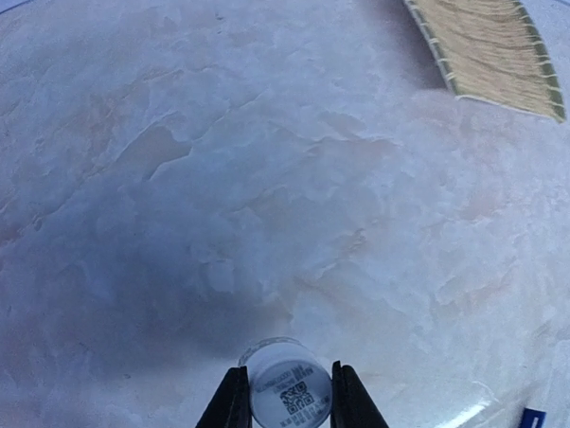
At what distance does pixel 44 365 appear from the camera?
0.434 feet

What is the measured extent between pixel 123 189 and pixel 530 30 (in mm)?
372

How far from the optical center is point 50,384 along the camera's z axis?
0.426 ft

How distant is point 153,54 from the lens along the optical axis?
19.2 centimetres

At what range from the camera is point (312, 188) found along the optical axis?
0.594 ft

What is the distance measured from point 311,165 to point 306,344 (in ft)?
0.314

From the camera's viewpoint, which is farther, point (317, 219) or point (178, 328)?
point (317, 219)

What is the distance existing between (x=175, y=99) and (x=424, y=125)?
0.160 meters

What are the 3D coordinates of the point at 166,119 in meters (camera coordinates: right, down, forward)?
(-0.069, -0.054, 0.180)

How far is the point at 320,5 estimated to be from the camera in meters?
0.226

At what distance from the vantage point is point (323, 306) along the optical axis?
164 millimetres

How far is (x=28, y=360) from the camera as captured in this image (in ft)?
0.430

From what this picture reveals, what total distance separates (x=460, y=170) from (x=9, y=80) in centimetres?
32.6

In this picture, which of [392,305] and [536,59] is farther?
[536,59]

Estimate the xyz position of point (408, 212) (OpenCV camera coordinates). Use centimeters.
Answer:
(7.2, -0.1, 18.6)

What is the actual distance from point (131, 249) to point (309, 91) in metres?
0.139

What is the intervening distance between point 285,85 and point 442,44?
11.6 cm

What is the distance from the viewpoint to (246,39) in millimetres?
205

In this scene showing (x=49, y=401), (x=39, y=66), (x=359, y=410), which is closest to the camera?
(x=359, y=410)

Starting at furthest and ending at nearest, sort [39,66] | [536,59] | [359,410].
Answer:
[536,59] → [39,66] → [359,410]

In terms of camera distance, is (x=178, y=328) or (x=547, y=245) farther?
(x=547, y=245)

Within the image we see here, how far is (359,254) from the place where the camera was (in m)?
0.175

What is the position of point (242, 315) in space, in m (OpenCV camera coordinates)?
(-0.021, 0.050, 0.157)
